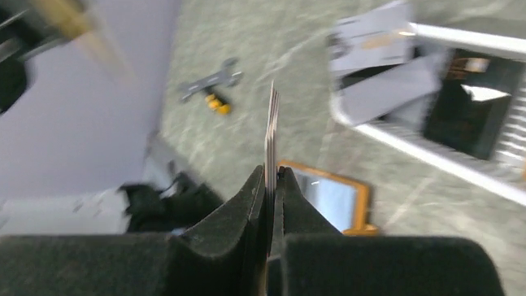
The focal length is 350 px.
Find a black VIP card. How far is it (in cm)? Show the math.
Location: (483, 76)
Edge pixels: (454, 149), (491, 55)
Size in pixels = sqrt((491 - 454)^2 + (149 - 55)^2) = 101 px
Actual size: about 8.2 cm
Distance = focal length * actual size / size in pixels = 350 * 8.2 / 101 = 28.4 cm
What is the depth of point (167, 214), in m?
0.591
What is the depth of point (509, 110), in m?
0.276
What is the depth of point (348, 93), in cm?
35.2
